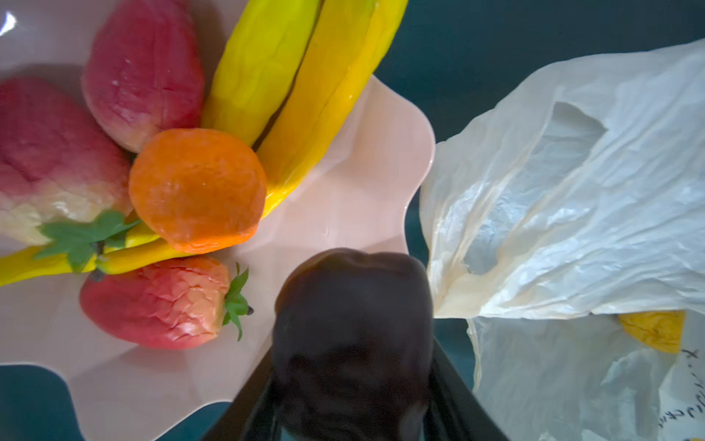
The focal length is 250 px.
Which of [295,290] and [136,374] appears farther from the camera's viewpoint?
[136,374]

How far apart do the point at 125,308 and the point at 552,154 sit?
23.0cm

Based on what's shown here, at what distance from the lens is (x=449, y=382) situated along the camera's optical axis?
0.073 m

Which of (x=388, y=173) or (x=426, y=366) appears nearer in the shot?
(x=426, y=366)

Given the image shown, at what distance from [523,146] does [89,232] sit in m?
0.206

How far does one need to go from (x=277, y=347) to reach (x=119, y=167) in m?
0.105

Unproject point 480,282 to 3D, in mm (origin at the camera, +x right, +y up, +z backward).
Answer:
(73, -35, -138)

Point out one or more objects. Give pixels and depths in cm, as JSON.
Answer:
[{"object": "strawberry", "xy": [160, 301], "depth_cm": 13.1}, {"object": "red apple", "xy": [145, 69], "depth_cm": 10.2}, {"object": "peach-pink dish", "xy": [343, 199], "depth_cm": 17.7}]

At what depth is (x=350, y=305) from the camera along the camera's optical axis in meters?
0.075

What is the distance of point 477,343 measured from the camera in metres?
0.263

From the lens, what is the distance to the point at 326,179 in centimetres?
17.6

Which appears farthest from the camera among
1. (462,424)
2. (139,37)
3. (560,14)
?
(560,14)

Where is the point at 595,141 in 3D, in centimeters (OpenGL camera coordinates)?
(11.2, 3.2, -11.2)

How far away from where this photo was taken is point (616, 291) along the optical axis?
0.405 feet

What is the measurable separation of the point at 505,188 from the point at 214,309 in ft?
0.583

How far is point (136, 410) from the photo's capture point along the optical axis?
141mm

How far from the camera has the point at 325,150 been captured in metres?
0.143

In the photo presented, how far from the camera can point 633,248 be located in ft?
0.381
